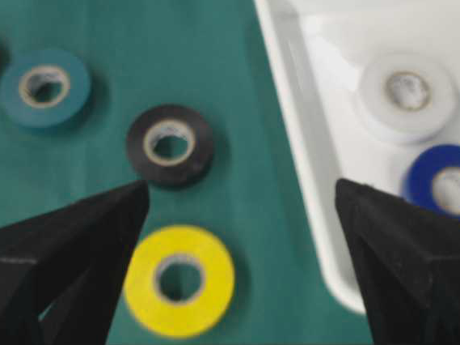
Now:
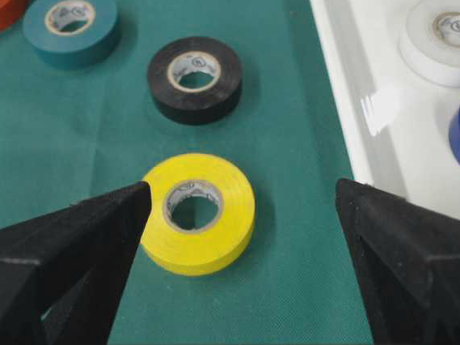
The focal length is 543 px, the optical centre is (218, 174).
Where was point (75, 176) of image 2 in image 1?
hidden
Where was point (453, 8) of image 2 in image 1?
[404, 67]
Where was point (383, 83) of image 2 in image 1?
[341, 142]
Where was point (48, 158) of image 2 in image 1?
hidden
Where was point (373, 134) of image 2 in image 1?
hidden
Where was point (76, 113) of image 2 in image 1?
[60, 182]
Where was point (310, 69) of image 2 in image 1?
[274, 129]
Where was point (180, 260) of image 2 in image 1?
[172, 332]
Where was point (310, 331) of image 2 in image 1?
out of view
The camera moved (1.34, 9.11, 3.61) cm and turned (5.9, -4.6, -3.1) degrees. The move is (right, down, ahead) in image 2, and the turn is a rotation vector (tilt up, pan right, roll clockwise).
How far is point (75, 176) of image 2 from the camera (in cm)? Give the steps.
Match in image 1: hidden, so can't triangulate
Estimated depth ≈ 37.9 cm
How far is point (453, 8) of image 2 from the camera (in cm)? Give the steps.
Match in image 1: (404, 67)
Lens distortion: too large to triangulate
Estimated depth ≈ 39.5 cm
